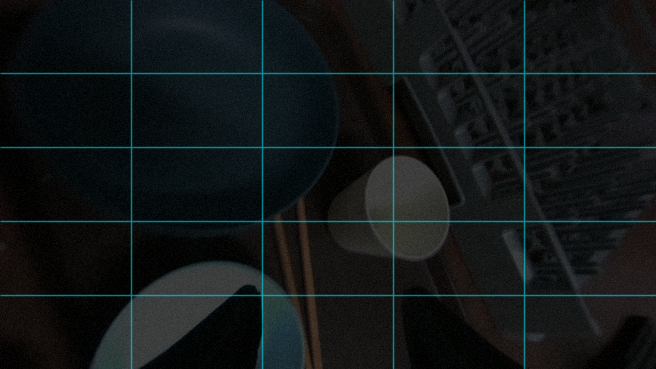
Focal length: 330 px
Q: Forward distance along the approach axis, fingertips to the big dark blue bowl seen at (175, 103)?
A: 191 mm
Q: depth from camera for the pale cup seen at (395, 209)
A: 282 mm
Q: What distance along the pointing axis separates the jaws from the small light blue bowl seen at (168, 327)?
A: 87 mm
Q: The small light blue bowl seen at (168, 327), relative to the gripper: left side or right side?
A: Left
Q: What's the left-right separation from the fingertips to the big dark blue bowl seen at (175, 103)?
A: 122 mm left
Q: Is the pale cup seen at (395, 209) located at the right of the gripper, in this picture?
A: Yes
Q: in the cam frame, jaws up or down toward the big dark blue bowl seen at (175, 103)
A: Up
